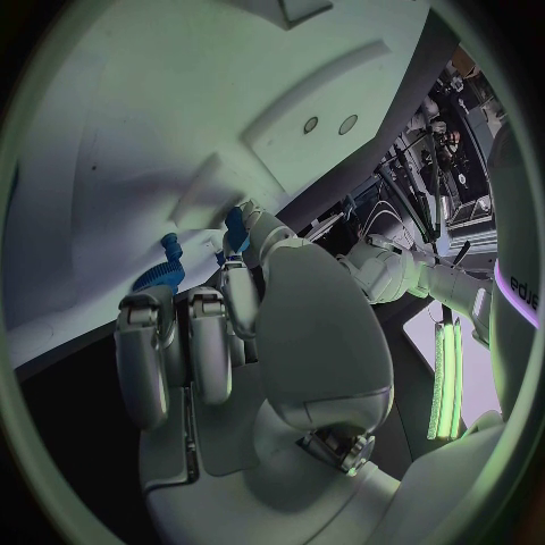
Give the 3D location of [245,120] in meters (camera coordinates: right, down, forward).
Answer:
(-0.012, -0.064, 0.066)

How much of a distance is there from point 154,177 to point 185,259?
0.114 metres

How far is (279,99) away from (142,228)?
0.103 metres

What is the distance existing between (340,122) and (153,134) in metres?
0.129

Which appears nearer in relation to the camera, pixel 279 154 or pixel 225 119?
pixel 225 119

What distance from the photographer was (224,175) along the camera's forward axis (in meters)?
0.087

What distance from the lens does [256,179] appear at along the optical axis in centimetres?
11.9

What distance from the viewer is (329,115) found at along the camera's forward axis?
0.082 meters

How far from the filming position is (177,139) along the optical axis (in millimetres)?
51

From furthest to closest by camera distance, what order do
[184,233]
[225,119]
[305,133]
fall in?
[184,233] > [305,133] > [225,119]

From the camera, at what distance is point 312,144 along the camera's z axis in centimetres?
10.8

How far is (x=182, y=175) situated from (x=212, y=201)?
32 millimetres

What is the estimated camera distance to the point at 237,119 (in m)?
0.063

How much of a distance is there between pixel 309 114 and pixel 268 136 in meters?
0.030

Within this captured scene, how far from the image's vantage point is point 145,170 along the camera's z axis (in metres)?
0.052

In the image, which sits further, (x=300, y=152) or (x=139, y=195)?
(x=300, y=152)

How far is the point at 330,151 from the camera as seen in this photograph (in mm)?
137

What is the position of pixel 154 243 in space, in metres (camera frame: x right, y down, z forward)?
(-0.088, -0.018, 0.100)

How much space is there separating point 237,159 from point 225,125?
0.087 feet

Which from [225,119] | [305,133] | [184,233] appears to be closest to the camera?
[225,119]

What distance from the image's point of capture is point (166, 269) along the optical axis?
13.1 centimetres

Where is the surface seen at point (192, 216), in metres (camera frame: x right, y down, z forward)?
(-0.053, -0.031, 0.097)

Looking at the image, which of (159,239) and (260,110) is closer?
(260,110)
